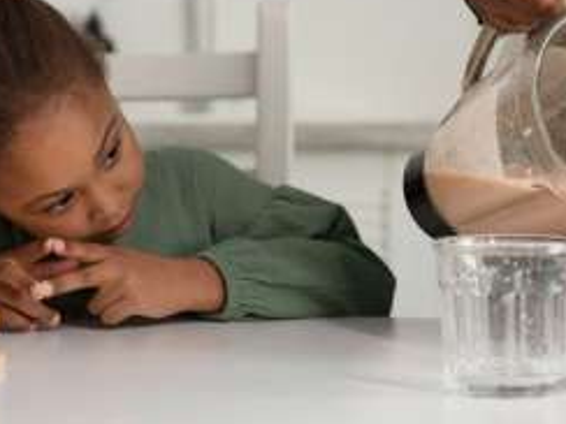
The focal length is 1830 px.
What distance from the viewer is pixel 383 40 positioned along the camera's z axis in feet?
11.4

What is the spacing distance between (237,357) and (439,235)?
158mm

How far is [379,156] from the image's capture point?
297 cm

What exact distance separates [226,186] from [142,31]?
1818 millimetres

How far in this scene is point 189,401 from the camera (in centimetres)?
100

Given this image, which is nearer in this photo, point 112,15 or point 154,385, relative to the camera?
point 154,385

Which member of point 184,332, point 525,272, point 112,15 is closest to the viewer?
point 525,272

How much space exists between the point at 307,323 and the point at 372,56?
2.13 m

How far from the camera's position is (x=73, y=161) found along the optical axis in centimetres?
148

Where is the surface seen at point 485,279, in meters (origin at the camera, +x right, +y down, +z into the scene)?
(0.11, 0.04, 1.03)

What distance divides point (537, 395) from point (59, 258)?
0.50 metres

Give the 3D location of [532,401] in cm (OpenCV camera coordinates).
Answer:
(13, 10, 98)

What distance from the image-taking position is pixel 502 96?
1113mm

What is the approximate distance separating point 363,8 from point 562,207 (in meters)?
2.39

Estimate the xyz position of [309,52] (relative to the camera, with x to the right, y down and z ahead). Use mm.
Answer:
(51, -305, 3474)

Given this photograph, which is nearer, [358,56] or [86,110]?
[86,110]

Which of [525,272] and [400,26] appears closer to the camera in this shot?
[525,272]

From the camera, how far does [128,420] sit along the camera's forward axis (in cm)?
93

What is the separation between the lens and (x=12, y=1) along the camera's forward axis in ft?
5.23

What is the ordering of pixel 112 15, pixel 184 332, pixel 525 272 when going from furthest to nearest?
pixel 112 15, pixel 184 332, pixel 525 272

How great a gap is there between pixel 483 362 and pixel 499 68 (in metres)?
0.20

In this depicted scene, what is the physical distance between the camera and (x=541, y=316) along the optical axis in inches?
40.2

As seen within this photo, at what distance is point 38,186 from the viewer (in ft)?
4.89
